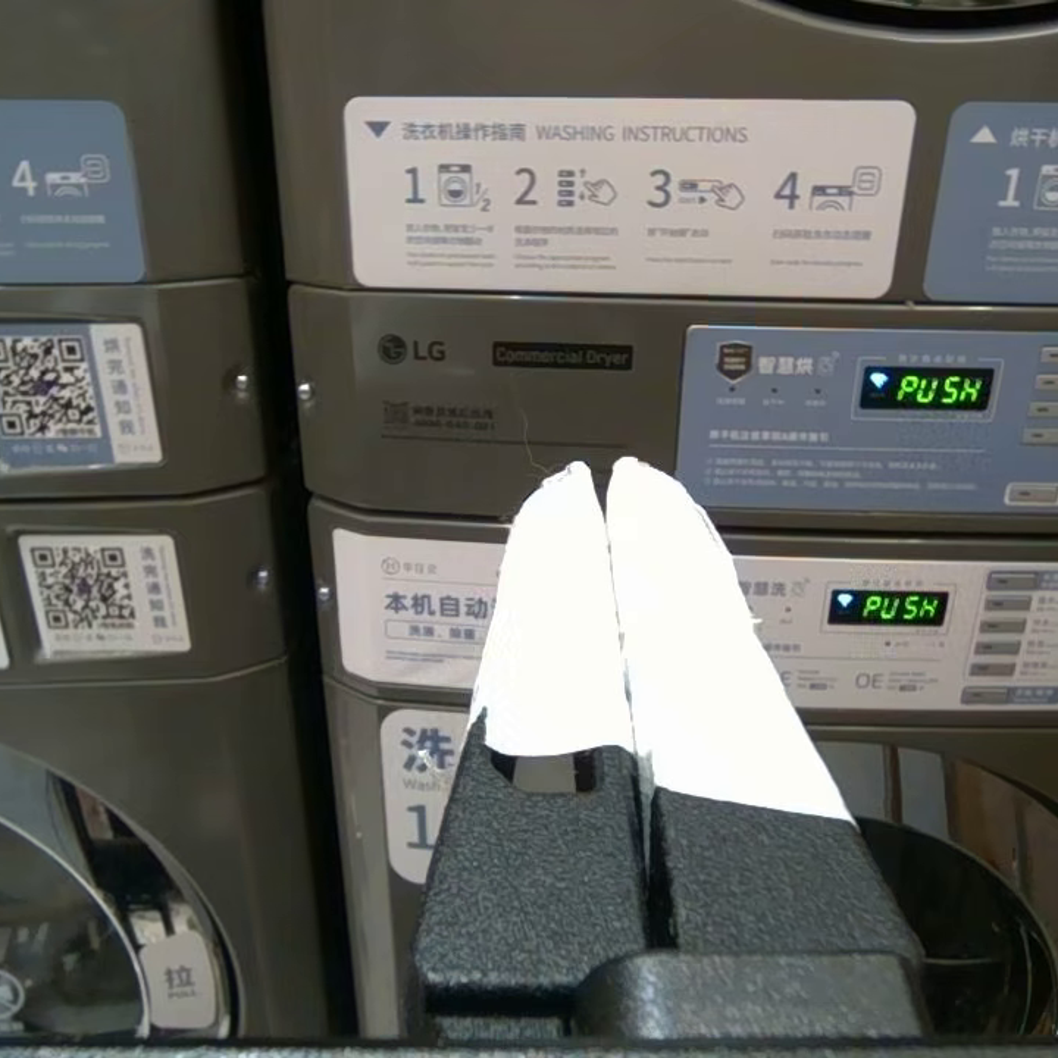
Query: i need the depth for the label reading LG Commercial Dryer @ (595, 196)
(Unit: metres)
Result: 0.488
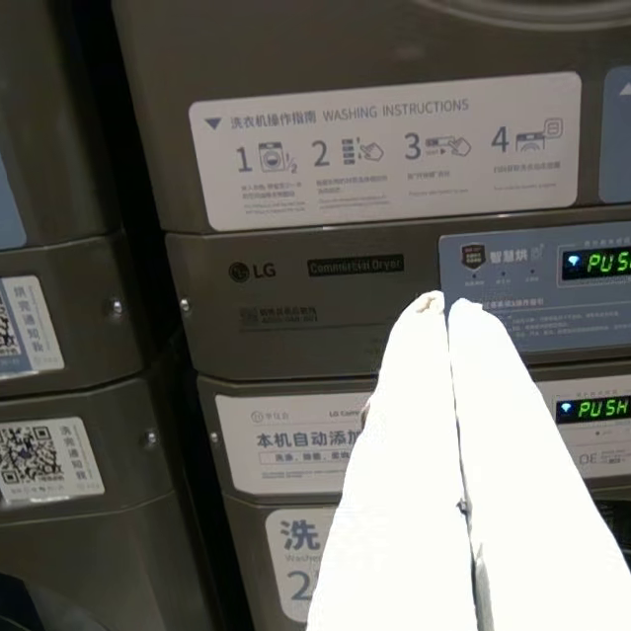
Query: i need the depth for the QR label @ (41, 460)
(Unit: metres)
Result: 0.604
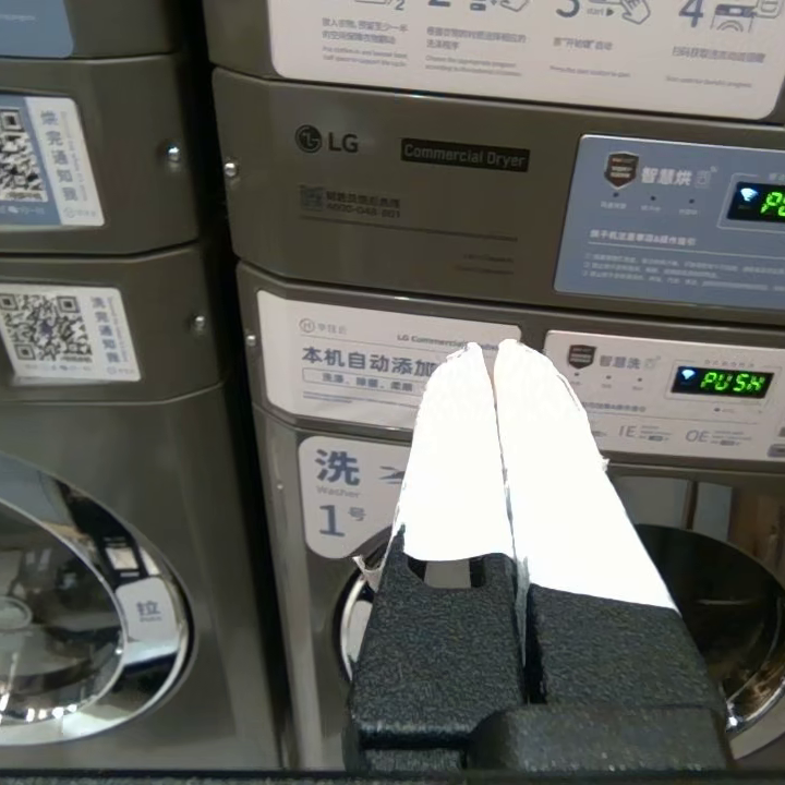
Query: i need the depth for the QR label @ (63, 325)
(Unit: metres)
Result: 0.540
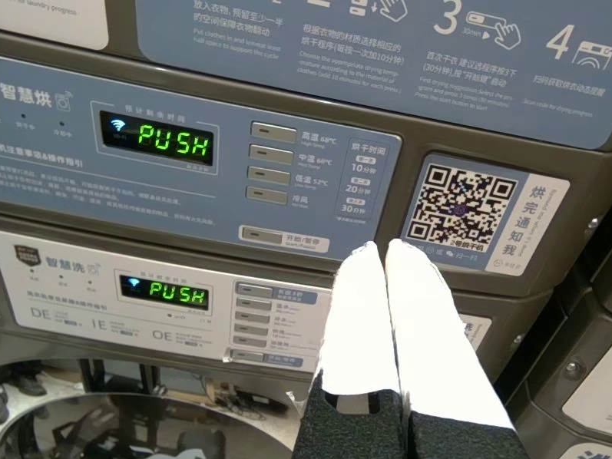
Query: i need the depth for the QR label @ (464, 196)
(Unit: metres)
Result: 0.340
